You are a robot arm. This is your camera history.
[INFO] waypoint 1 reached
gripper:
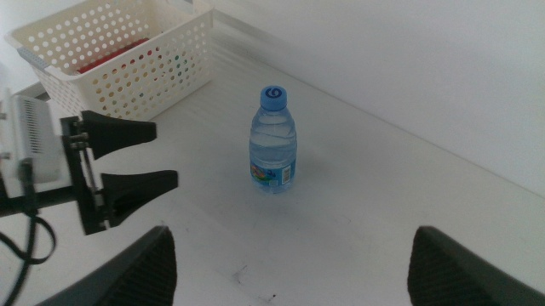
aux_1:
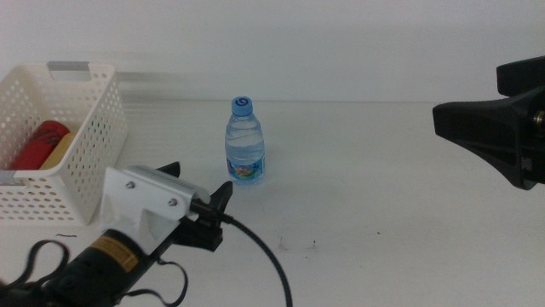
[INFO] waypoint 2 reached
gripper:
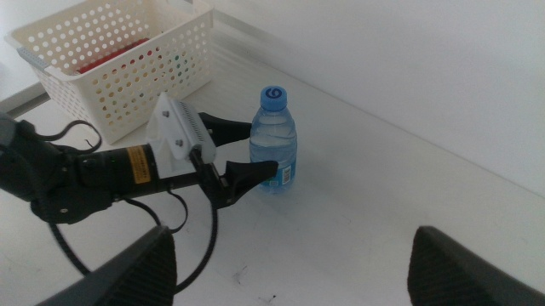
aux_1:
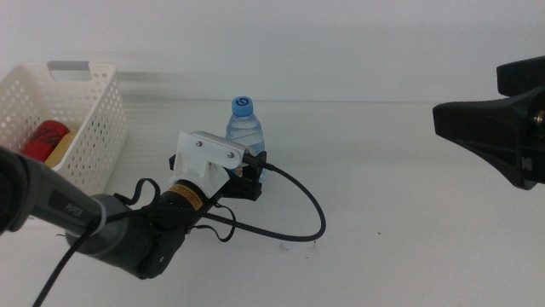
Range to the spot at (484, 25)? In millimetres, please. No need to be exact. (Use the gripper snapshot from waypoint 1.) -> about 475 mm
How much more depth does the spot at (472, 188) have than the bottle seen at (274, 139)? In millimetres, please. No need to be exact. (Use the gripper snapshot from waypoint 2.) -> about 117 mm
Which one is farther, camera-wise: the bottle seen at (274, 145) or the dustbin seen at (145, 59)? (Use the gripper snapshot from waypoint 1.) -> the dustbin
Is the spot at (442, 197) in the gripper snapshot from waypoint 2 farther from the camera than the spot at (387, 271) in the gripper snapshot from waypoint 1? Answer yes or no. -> yes
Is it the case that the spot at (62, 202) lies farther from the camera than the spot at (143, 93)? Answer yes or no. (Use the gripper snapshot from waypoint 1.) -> no
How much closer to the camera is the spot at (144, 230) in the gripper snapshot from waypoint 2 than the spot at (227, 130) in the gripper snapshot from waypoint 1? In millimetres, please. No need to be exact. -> 132 mm
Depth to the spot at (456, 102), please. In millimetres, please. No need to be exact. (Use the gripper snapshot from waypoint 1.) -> about 561 mm
